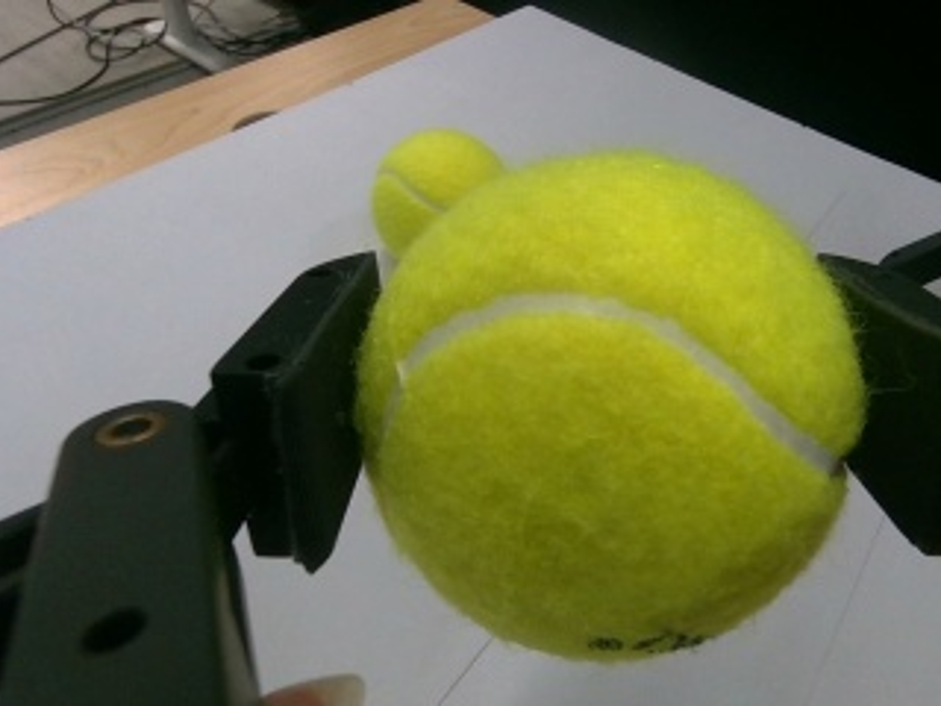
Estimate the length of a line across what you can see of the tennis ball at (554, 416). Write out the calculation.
Physical size ≈ 6.7 cm
Edges: (367, 454), (854, 357)
Size in pixels = √((854 − 367)² + (454 − 357)²) = 497 px
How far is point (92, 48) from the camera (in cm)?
171.0
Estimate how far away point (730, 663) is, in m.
0.210
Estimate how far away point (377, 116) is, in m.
0.403
